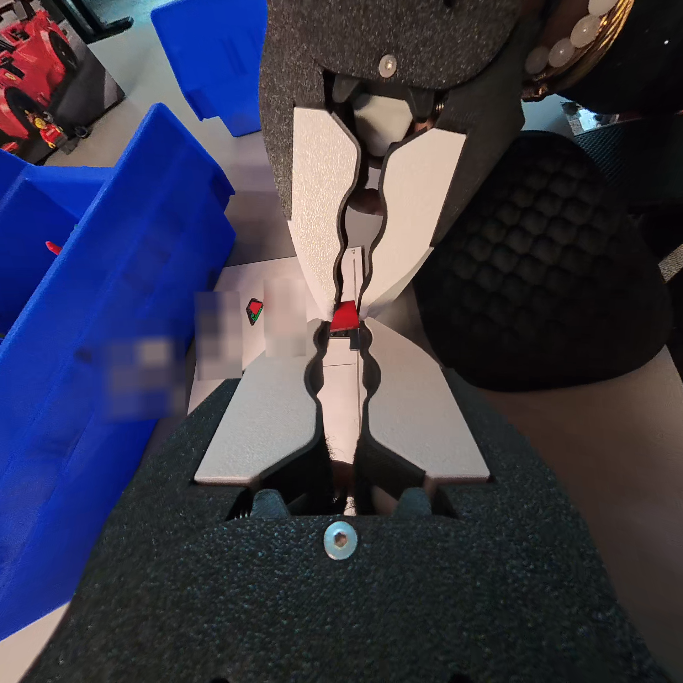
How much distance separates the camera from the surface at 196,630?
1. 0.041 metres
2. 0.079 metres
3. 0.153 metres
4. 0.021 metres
1
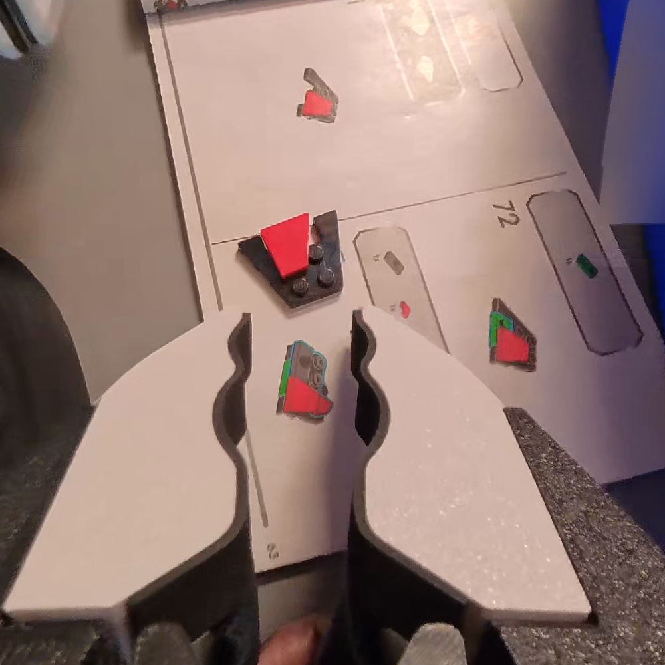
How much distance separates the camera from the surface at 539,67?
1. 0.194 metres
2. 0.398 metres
1
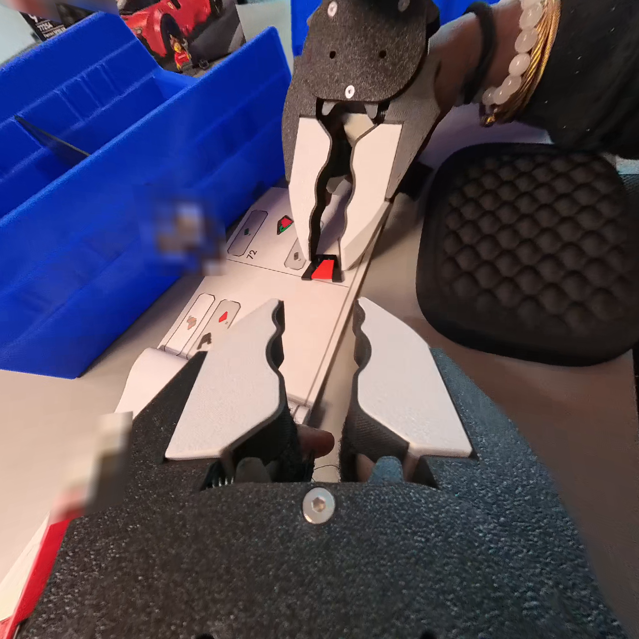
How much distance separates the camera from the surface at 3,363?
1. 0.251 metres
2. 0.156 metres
2
